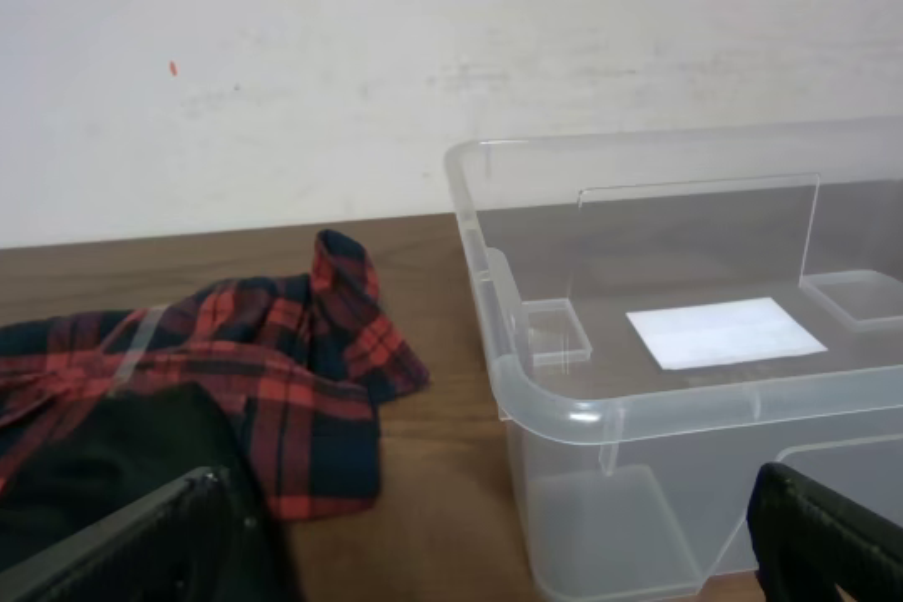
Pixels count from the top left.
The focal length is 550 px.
Compared with the fingertips, the dark garment at column 91, row 474 sits off to the side by 17 cm to the left.
The TCP must translate sideways to align with the plaid cloth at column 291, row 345, by 12 cm to the left.
Projected onto the approach axis, the distance from the fingertips to the plaid cloth comes to 22 cm.
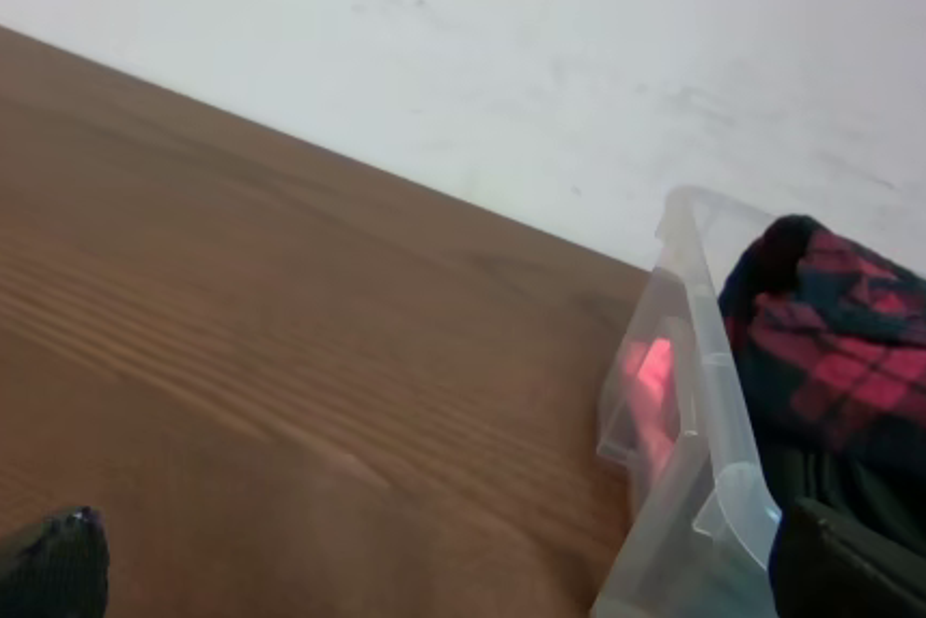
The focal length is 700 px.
Compared with the fingertips, the plaid cloth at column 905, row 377 sits off to the side by 18 cm to the right.
Projected onto the approach axis, the distance from the fingertips to the plaid cloth comes to 15 cm.
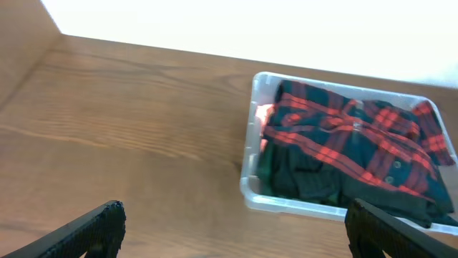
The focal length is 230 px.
Compared with the fingertips, the dark garment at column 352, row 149 sits off to the side by 21 cm to the right.
Projected onto the approach axis, the distance from the fingertips to the dark garment comes to 27 cm.
